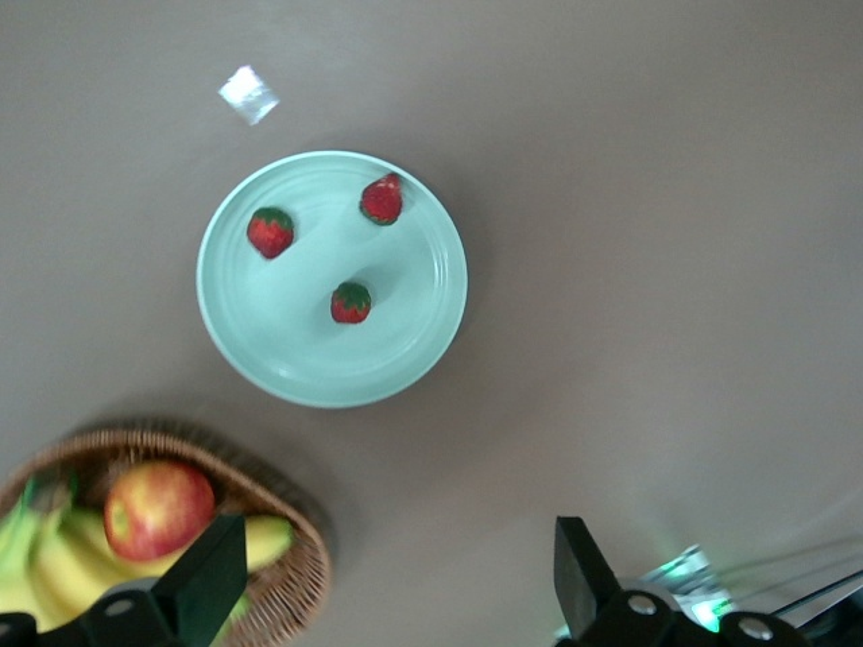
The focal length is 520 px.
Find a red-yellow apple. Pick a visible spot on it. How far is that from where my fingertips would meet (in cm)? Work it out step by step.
Where the fingertips would meet: at (402, 526), depth ≈ 16.4 cm
Red-yellow apple: at (158, 510), depth ≈ 38.2 cm
Forward = object depth − fingertip depth = 38.2 − 16.4 = 21.8 cm
Right of the fingertips ≈ -19.4 cm
Down from the fingertips ≈ 7.1 cm
Total distance = √(forward² + right² + down²) = √(21.8² + (-19.4)² + 7.1²) = 30.0 cm
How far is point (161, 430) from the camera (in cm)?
43.1
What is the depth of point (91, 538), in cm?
40.5
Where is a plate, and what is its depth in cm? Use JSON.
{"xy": [291, 357], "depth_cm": 41.9}
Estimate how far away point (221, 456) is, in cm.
44.8
